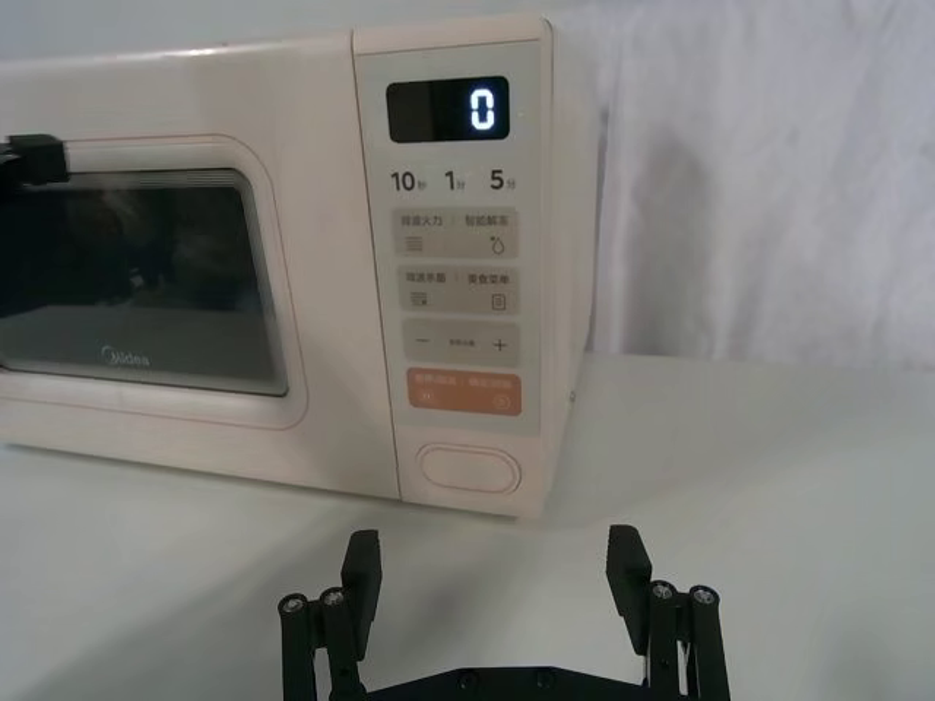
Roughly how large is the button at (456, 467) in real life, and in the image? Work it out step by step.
Real span ≈ 5.6 cm
Edge pixels: (419, 464), (521, 473)
Apparent span = √((521 − 419)² + (473 − 464)²) = 102 px
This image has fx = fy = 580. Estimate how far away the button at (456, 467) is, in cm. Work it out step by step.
Depth = focal length × real span / apparent span = 580 × 5.6 / 102 = 31.8 cm
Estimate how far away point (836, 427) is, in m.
0.406
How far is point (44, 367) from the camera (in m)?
0.373
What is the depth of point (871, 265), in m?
0.523
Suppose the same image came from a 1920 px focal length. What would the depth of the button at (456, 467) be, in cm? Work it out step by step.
Depth = focal length × real span / apparent span = 1920 × 5.6 / 102 = 105.4 cm
